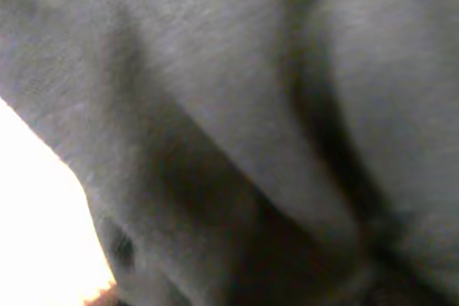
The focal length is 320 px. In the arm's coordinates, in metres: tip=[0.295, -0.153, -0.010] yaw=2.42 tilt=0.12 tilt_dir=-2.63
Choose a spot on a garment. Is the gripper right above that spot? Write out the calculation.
Garment: pixel (169, 72)
Where the gripper would land: (271, 262)
Error right in the image ≈ -0.026 m
Error up in the image ≈ 0.055 m
Image right, in the arm's axes = (cos(yaw), sin(yaw)) = (cos(2.42), sin(2.42)) = (-0.751, 0.661)
Image up, in the arm's axes = (-sin(yaw), cos(yaw)) = (-0.661, -0.751)
Move = error right × image right + error up × image up = -0.026 × (-0.751, 0.661) + 0.055 × (-0.661, -0.751) = (-0.017, -0.058) m
New position = tip + move = (0.295, -0.153) + (-0.017, -0.058) = (0.278, -0.211) m
Length of the move = √((-0.017)² + (-0.058)²) = 0.060 m
Lined up (within 0.02 m)? 0.060 ≥ 0.02, so no
